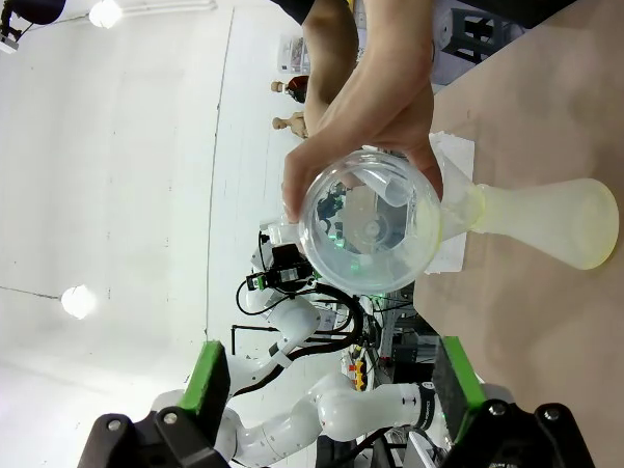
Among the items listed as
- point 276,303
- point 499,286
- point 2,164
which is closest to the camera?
point 499,286

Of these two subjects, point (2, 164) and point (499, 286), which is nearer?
point (499, 286)

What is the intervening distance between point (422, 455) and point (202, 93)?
4.715 m

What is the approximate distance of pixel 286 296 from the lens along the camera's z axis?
30.97 inches

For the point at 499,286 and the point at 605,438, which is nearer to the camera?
the point at 605,438

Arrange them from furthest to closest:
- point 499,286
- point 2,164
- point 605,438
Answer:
point 2,164, point 499,286, point 605,438

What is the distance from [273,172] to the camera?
477.7 centimetres

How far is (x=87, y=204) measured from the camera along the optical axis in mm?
4485

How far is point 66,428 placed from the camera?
9.844 ft

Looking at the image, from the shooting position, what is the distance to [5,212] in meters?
4.185

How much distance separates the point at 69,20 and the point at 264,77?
329.2cm

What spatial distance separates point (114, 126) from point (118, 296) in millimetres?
2311

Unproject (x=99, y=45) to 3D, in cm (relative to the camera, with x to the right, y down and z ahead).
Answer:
(-305.9, -271.5, 429.8)

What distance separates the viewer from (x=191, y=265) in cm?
475.2

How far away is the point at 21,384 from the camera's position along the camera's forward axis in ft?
10.709

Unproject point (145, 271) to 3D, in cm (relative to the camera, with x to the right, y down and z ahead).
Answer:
(-222.3, 48.9, 467.7)

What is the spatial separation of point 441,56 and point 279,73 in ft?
7.434

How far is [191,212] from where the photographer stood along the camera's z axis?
4.682 meters

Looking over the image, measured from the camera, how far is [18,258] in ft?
14.128

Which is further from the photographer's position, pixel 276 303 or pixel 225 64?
pixel 225 64

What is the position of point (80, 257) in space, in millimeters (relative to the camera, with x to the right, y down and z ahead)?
(-3216, 314, 4528)

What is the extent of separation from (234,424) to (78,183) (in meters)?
4.835

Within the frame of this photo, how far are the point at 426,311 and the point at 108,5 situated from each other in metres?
5.775
